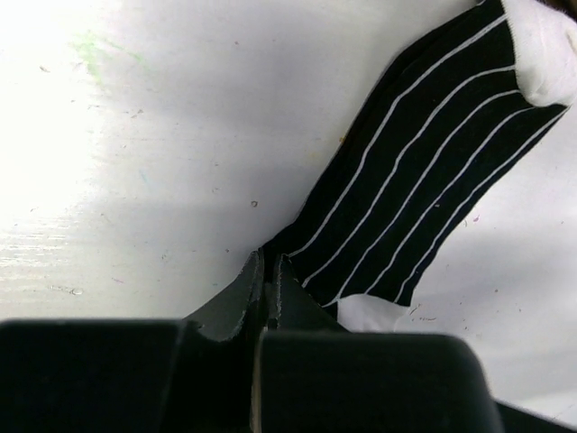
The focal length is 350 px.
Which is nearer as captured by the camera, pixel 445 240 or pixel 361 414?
pixel 361 414

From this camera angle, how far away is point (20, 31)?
9.3cm

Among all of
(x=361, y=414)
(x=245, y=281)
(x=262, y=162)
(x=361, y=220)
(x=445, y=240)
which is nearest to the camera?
(x=361, y=414)

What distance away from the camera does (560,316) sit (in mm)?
263

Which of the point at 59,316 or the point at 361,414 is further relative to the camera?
the point at 59,316

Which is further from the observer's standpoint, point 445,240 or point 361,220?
point 445,240

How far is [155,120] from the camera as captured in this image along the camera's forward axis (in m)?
0.113

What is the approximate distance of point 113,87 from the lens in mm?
106

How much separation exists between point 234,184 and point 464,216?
0.385 ft

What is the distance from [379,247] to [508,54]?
0.094 m

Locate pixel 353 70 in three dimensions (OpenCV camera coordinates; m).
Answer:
(0.024, -0.054, 0.127)

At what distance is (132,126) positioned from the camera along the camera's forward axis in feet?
0.368

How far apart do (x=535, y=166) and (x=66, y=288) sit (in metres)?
0.222

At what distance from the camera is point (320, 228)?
150 millimetres

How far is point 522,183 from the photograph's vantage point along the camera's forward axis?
0.600 ft

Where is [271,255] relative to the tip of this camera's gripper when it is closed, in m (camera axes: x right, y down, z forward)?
(-0.001, -0.002, 0.001)

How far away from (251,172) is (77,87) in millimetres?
61

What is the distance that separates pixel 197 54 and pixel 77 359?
10.0 cm

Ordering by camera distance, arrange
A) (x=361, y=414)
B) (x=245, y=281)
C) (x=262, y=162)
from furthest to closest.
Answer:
(x=262, y=162)
(x=245, y=281)
(x=361, y=414)

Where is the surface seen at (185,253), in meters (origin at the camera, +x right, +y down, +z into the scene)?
(-0.040, 0.014, 0.138)

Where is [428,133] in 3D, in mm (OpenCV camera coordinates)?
(58, -35, 145)

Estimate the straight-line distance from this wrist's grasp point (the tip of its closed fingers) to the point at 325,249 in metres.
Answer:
0.024

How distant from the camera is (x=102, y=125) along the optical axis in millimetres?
109

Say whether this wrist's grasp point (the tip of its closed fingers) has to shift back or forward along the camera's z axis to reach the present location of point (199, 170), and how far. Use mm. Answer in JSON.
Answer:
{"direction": "back", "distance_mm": 24}

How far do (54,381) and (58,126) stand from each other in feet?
0.323

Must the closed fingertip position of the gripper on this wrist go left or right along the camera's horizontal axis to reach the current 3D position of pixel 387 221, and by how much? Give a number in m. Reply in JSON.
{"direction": "right", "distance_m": 0.051}

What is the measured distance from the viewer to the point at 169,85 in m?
0.110
